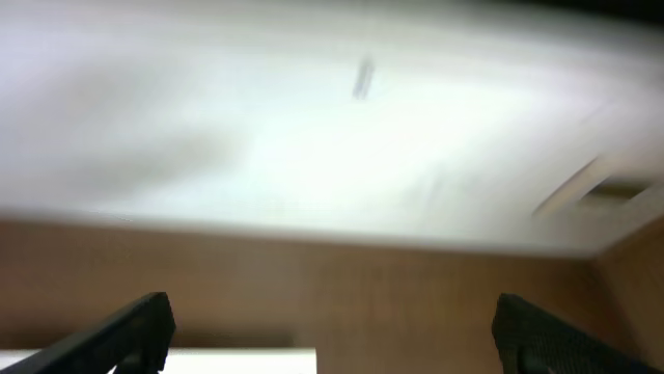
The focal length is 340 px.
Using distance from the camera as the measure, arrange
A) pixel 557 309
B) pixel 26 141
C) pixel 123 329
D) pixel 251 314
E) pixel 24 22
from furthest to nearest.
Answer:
1. pixel 557 309
2. pixel 251 314
3. pixel 26 141
4. pixel 24 22
5. pixel 123 329

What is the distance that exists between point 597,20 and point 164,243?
0.674 metres

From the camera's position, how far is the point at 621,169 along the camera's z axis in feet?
1.596

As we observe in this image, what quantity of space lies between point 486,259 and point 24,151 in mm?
789

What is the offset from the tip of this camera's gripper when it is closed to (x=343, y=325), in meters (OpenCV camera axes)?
(0.025, 0.196, 0.459)

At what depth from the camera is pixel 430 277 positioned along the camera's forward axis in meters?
0.636

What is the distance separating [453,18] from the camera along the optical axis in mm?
324

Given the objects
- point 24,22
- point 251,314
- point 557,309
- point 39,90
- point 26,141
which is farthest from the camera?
point 557,309

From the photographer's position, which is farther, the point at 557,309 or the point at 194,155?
the point at 557,309

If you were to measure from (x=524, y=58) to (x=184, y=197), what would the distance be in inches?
19.34

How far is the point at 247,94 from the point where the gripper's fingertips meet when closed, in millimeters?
334

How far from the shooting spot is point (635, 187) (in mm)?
515

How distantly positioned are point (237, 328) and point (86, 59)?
41.1cm

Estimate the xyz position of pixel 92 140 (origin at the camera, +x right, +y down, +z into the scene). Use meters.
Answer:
(-0.306, -0.058, 0.433)

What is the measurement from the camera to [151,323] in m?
0.085

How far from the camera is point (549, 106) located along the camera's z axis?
1.318 ft

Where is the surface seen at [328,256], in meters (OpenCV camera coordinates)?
(-0.001, 0.132, 0.633)

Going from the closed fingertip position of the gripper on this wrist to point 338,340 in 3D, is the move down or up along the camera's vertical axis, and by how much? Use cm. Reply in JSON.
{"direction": "down", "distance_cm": 21.3}

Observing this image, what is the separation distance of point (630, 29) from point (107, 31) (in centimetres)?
52.1

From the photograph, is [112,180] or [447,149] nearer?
[447,149]

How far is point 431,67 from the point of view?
1.190 ft

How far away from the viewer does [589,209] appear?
558 millimetres

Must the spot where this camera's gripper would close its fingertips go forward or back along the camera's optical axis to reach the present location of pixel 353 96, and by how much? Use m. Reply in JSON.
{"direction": "forward", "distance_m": 0.293}

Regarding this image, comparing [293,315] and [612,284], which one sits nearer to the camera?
[293,315]

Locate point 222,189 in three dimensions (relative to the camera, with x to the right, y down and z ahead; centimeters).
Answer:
(-16.1, 0.6, 51.1)

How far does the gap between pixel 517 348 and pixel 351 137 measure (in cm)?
36.8

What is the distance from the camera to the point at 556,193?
52.2 cm
